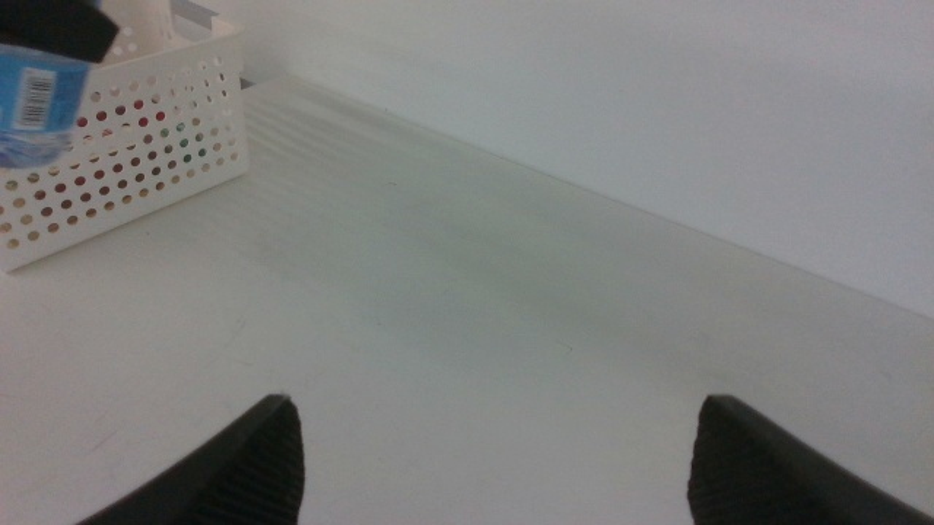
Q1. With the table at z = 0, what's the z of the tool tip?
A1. 26.1cm

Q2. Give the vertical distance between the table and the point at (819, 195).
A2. 7.3cm

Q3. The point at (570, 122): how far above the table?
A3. 6.6cm

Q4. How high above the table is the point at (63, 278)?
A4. 0.0cm

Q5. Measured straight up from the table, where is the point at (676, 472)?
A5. 0.0cm

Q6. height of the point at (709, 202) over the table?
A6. 3.2cm

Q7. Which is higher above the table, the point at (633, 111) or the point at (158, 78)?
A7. the point at (158, 78)

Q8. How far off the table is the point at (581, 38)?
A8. 15.0cm

